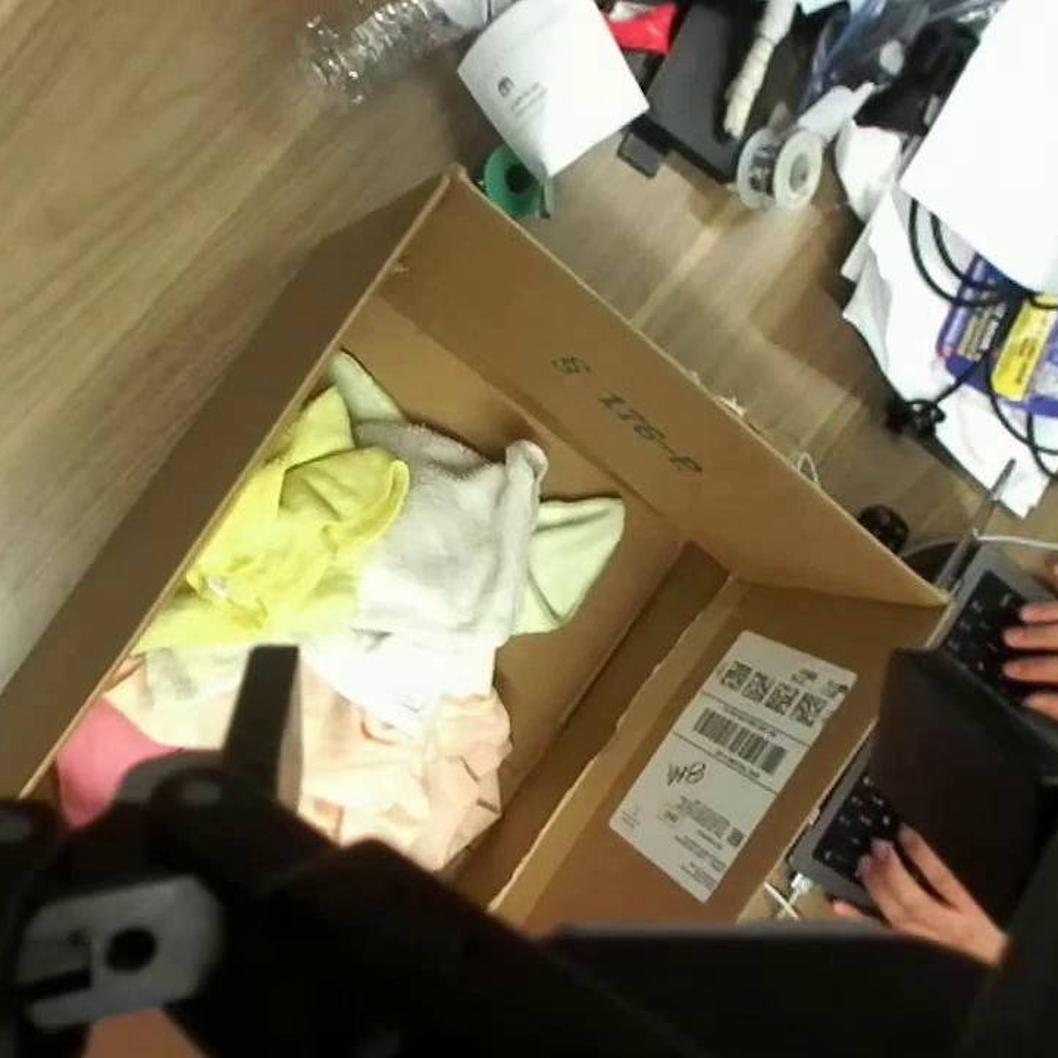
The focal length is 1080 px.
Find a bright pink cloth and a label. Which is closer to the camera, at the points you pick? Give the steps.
Bright pink cloth: pixel (109, 744), depth ≈ 70.3 cm
Label: pixel (748, 725), depth ≈ 63.5 cm
Comparison: 63.5 < 70.3
Answer: label
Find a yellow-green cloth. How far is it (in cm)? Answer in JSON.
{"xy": [310, 512], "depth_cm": 65.7}
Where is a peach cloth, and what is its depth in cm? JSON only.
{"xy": [396, 788], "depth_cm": 72.1}
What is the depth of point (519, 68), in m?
0.68
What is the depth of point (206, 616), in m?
0.67
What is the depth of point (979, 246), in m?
0.81
